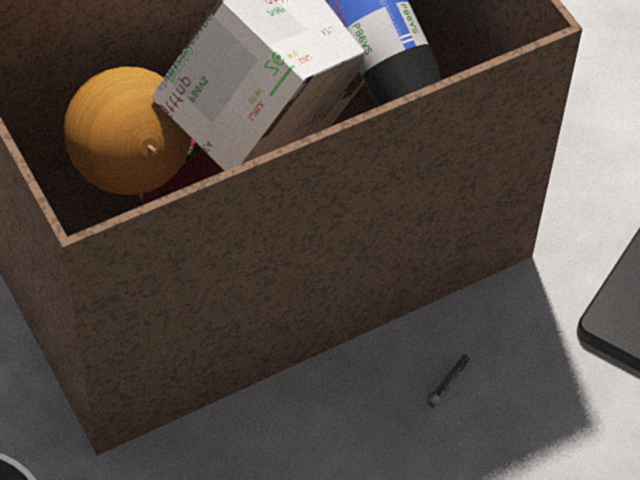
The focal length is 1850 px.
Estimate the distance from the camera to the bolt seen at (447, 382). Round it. 110 centimeters
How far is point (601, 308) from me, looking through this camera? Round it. 113 centimeters
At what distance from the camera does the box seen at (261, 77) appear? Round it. 100 centimeters
